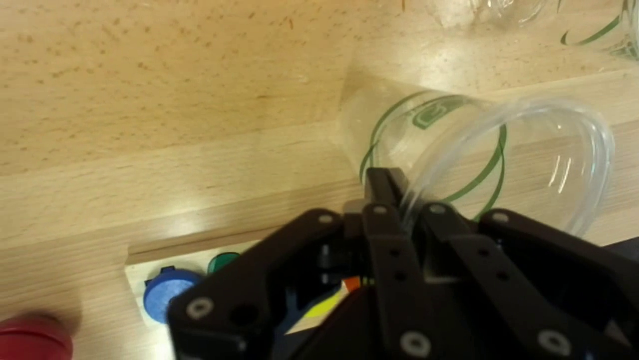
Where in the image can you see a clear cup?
(479, 154)

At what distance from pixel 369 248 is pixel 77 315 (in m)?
0.231

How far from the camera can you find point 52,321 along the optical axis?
0.743 feet

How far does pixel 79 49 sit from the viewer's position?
0.593 ft

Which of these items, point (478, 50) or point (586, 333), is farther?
point (478, 50)

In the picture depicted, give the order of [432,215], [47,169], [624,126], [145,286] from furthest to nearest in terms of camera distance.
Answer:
1. [624,126]
2. [145,286]
3. [47,169]
4. [432,215]

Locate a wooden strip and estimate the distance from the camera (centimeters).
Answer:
[191, 263], 23.1 centimeters

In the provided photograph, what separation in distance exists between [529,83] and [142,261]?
0.280m

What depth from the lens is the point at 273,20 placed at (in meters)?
0.198

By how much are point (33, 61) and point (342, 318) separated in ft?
0.639

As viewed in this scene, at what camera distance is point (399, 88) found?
225 mm

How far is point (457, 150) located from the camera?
0.453 feet

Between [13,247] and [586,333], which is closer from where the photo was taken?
[586,333]

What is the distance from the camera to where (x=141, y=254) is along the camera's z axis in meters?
0.229

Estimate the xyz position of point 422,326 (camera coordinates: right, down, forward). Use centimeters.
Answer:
(1.9, 2.7, 6.9)

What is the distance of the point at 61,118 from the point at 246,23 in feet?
0.357

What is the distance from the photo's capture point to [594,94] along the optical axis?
10.65 inches

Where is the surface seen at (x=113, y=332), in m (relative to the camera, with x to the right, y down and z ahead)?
(-0.142, 0.103, 0.249)

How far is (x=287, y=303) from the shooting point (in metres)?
0.102
